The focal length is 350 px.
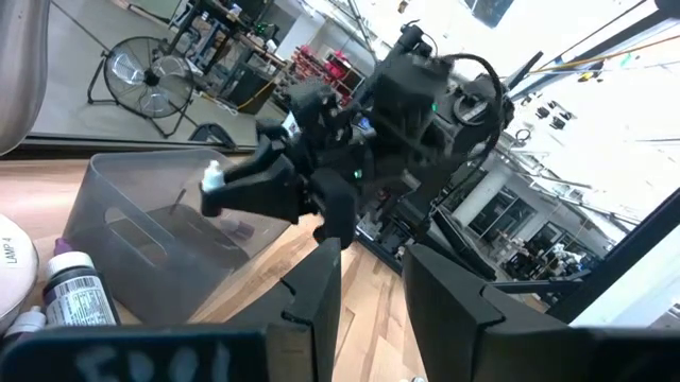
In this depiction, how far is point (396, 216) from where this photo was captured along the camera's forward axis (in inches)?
30.69

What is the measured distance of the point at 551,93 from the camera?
3.59 meters

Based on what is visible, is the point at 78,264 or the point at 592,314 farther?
the point at 592,314

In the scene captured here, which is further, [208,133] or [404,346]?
[208,133]

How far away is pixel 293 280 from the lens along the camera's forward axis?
75 mm

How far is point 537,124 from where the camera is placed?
368.1 cm

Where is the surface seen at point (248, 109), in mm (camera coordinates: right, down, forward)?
(-946, -849, 3424)

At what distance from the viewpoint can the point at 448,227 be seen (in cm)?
97.0

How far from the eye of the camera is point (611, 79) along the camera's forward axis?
10.853 ft

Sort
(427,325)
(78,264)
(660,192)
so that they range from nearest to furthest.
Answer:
(427,325)
(78,264)
(660,192)

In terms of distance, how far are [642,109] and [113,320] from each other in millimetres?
4362

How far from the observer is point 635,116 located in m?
3.29

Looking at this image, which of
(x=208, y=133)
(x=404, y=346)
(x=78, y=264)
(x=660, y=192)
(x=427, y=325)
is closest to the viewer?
(x=427, y=325)

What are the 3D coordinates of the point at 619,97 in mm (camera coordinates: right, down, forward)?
(2699, -954, 3315)

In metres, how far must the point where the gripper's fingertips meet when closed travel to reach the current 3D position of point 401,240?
0.67

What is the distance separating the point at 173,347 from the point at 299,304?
3.2 centimetres

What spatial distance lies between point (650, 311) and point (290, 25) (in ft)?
13.20

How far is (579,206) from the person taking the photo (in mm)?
3596

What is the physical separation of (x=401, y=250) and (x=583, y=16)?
362.7 centimetres

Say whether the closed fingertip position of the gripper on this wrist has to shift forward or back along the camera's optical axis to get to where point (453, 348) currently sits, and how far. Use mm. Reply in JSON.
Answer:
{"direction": "back", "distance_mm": 39}

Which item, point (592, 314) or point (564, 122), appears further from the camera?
point (564, 122)

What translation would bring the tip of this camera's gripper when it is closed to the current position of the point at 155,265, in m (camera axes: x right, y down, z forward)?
(-0.156, 0.036, 0.156)

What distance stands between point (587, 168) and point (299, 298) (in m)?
4.35

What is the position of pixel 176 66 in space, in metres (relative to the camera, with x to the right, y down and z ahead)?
(-0.956, -0.741, 1.965)

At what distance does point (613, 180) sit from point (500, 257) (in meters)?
1.35

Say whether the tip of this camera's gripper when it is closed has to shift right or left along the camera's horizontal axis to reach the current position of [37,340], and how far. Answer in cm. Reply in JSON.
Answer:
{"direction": "left", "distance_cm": 4.1}

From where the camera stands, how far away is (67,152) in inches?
14.64
